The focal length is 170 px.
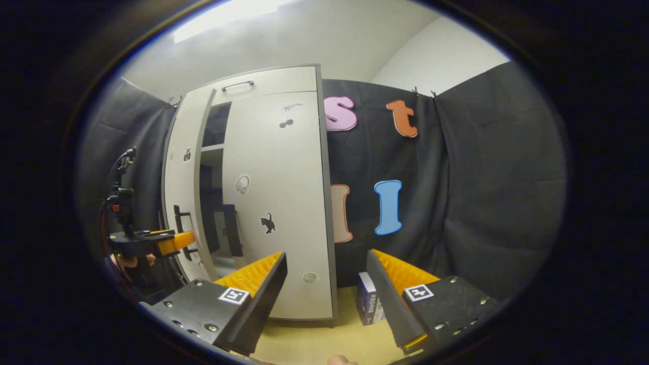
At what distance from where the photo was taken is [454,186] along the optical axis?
70.8 cm

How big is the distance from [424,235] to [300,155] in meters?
0.857

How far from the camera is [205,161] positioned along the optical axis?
1.629 ft

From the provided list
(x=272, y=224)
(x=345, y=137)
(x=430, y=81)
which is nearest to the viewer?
(x=272, y=224)

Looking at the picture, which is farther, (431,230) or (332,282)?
(431,230)

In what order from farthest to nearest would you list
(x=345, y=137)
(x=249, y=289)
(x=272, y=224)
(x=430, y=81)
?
(x=430, y=81), (x=345, y=137), (x=272, y=224), (x=249, y=289)

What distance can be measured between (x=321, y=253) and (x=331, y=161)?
49.4cm

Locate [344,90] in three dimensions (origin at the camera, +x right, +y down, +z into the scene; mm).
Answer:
(112, -619, 776)

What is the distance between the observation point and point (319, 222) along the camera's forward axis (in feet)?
1.223

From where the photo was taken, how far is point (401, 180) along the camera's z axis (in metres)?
0.769

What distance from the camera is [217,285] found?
6.5 centimetres

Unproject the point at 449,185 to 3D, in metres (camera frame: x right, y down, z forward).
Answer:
(0.720, -0.006, 0.739)

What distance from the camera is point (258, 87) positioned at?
0.383 meters

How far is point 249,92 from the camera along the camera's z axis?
37.9 cm

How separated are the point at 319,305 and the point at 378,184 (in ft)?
2.101

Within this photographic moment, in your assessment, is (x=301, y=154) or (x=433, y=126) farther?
(x=433, y=126)

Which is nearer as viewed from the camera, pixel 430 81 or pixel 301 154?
pixel 301 154

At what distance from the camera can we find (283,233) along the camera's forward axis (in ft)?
1.191

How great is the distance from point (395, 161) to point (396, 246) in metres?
0.521

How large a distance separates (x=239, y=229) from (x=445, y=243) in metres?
1.064

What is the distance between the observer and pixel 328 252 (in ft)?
1.217

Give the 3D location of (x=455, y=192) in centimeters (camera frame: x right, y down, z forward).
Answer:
(73.2, 4.3, 70.3)

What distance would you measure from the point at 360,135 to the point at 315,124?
0.432 metres
